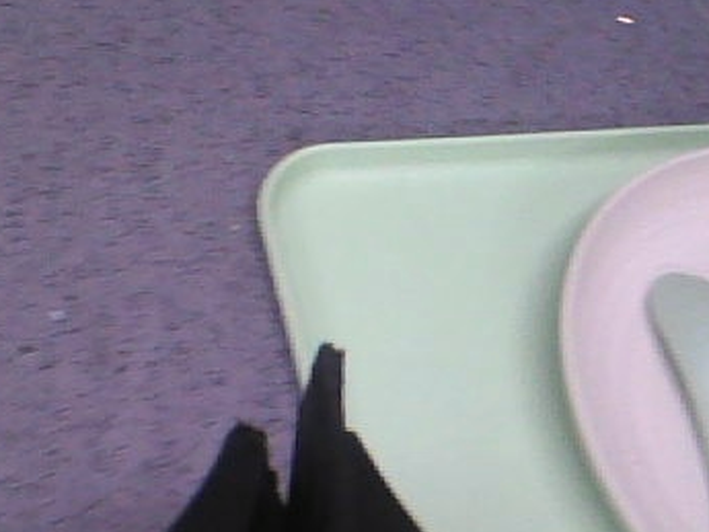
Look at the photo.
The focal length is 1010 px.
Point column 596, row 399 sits 0.348 m from the camera.
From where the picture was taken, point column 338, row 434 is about 0.114 m away.
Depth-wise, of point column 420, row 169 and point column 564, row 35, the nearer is point column 420, row 169.
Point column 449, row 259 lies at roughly 0.376 m from the camera.
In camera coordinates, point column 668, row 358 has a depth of 0.361 m.
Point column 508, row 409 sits 0.347 m from the camera.
